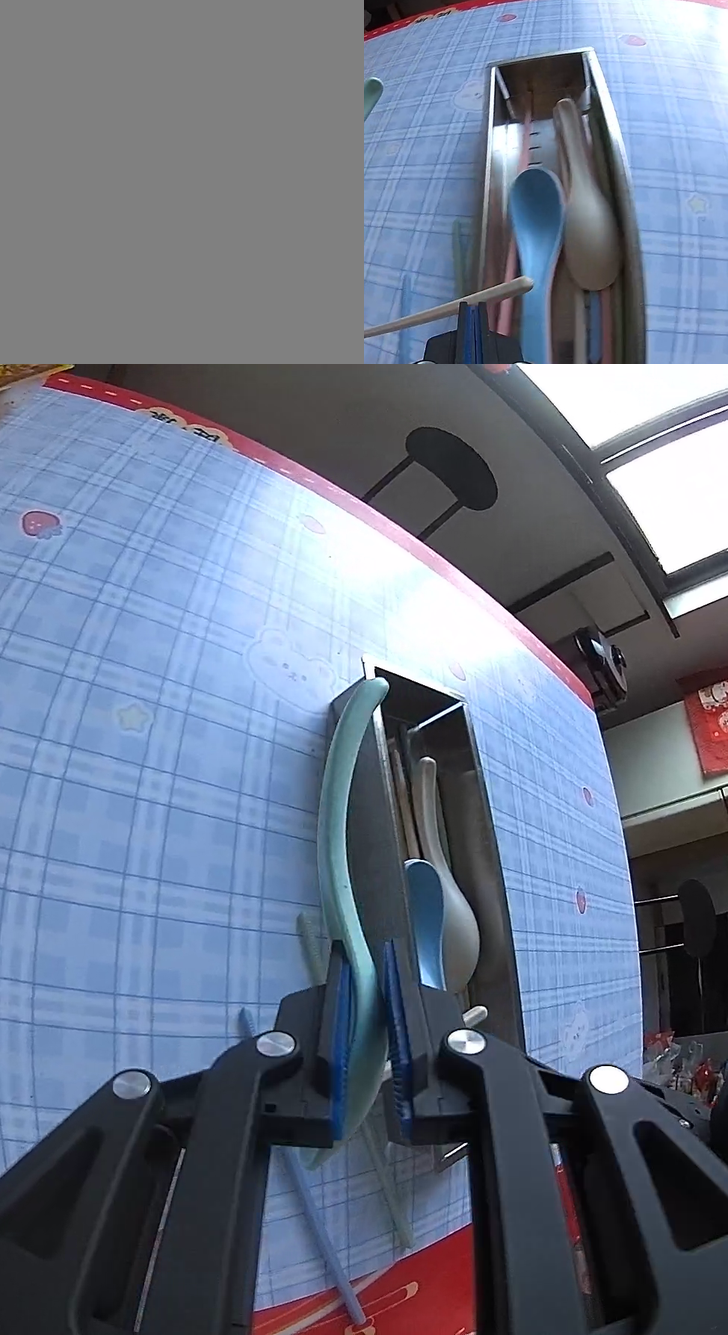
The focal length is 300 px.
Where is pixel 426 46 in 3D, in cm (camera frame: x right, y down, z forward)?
(-15.9, -20.5, 38.7)

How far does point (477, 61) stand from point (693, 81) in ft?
0.79

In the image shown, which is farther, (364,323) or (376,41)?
(376,41)

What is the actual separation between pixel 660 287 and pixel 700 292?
30 mm

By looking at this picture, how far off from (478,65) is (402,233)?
0.21 metres

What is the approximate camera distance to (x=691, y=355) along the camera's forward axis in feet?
0.50

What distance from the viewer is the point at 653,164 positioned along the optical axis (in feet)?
0.75

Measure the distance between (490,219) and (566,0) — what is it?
0.37 m

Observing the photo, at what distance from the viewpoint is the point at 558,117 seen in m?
0.24

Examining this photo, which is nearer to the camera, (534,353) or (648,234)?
(534,353)

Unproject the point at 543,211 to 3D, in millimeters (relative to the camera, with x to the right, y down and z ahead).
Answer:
(-2, 19, 197)

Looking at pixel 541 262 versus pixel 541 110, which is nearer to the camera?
pixel 541 262

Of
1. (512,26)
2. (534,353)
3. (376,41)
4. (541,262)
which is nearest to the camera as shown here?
(534,353)

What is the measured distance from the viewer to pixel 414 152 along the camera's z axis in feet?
0.90

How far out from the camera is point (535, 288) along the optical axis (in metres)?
0.17

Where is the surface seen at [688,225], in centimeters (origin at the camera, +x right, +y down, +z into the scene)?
(10.3, 2.6, 19.8)

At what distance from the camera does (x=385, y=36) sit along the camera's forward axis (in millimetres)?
452

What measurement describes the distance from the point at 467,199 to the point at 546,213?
74 mm

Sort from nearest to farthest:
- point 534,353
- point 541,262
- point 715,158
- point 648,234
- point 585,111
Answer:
point 534,353, point 541,262, point 648,234, point 715,158, point 585,111

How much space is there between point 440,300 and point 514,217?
0.261ft

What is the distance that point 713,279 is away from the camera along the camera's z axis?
17.5 centimetres

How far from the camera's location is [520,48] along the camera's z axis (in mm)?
337

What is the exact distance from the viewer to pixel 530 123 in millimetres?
264
